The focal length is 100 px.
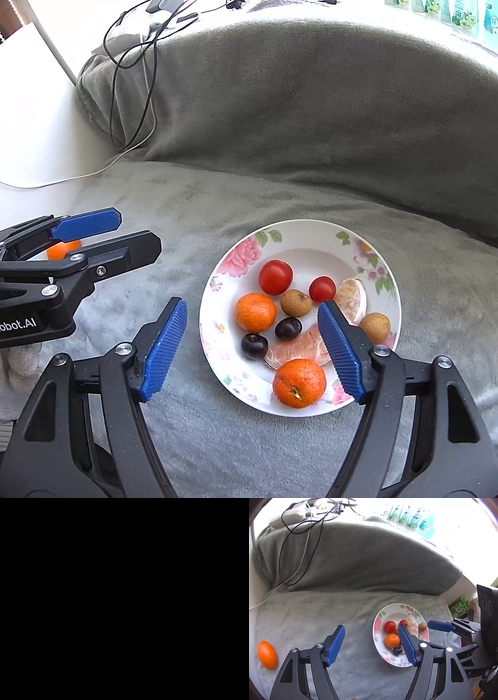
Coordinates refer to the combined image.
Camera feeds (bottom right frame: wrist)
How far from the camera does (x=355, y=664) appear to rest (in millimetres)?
186

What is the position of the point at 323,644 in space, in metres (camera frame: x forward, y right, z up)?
(0.074, -0.045, -0.040)

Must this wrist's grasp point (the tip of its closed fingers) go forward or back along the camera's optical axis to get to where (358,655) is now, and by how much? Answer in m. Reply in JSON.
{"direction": "forward", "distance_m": 0.069}

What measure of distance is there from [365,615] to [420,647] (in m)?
0.199

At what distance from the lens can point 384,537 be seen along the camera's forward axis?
0.179 metres

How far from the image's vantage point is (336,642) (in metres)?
0.086

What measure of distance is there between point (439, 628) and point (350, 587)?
0.919ft

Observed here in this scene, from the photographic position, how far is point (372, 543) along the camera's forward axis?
188 millimetres

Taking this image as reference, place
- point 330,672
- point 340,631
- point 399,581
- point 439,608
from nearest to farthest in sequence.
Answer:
point 340,631
point 330,672
point 399,581
point 439,608

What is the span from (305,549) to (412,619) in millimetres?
346

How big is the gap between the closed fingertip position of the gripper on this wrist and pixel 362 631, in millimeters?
114

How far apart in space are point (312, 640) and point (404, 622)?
251 mm

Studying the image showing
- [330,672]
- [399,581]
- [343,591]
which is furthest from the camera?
[399,581]

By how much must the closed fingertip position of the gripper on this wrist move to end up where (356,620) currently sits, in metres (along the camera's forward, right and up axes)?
(0.114, -0.040, -0.017)

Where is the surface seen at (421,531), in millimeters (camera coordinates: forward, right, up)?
(424, 318, 447)

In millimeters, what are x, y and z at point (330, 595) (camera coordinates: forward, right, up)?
(260, -121, 16)

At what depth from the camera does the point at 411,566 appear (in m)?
0.260

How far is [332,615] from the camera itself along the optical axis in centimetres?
23.3

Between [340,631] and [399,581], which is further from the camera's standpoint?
[399,581]

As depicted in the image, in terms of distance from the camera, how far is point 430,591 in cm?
38.7

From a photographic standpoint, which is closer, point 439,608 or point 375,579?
point 375,579

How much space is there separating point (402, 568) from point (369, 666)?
0.282 metres

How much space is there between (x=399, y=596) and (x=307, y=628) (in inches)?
11.94

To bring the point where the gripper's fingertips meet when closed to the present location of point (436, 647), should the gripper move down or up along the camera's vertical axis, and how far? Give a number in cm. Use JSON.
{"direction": "down", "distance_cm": 2.7}

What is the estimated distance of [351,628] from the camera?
231mm

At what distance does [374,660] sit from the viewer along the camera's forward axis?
0.656 feet

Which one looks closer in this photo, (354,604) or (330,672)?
(330,672)
